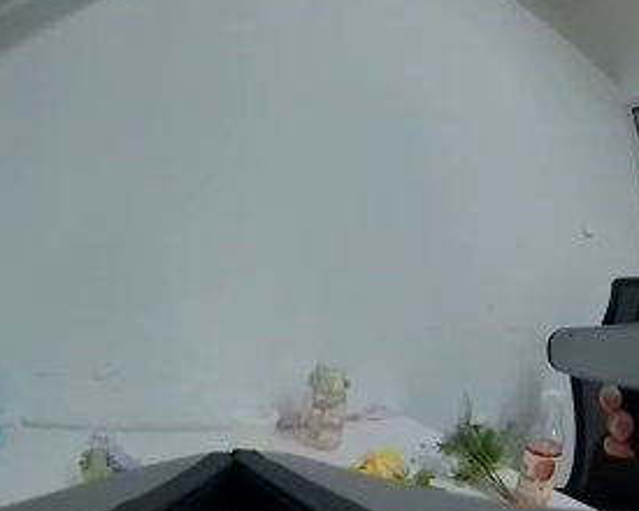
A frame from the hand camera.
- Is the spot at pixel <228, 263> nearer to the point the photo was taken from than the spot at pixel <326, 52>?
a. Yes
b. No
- a
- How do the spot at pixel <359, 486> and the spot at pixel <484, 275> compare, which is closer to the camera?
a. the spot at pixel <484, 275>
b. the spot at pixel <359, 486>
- b
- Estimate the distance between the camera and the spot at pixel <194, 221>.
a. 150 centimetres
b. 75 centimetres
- b
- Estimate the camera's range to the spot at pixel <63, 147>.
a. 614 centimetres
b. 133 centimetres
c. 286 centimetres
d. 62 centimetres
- d
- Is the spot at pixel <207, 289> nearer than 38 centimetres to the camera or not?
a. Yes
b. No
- b
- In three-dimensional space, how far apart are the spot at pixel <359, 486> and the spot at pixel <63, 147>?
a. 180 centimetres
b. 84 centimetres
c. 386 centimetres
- b
